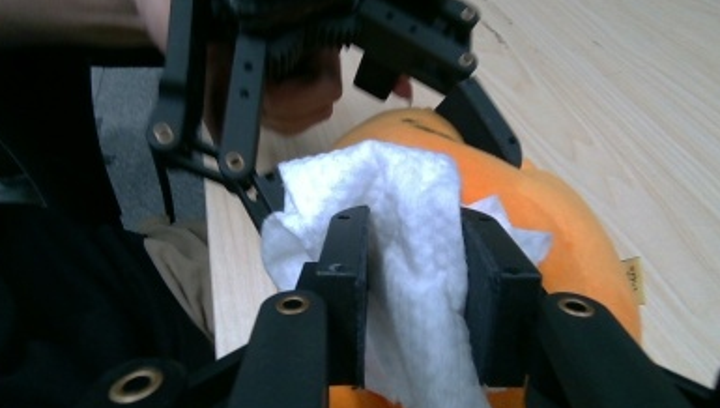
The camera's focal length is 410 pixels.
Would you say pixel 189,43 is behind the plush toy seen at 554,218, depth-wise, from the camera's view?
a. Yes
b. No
a
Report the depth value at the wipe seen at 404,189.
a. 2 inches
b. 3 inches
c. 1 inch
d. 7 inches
b
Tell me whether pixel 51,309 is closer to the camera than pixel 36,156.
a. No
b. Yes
b
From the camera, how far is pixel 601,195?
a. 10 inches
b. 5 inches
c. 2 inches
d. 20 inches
a
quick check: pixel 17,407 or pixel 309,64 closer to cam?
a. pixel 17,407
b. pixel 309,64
b
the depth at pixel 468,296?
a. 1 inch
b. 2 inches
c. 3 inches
c
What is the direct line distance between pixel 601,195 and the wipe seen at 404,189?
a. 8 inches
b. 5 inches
a
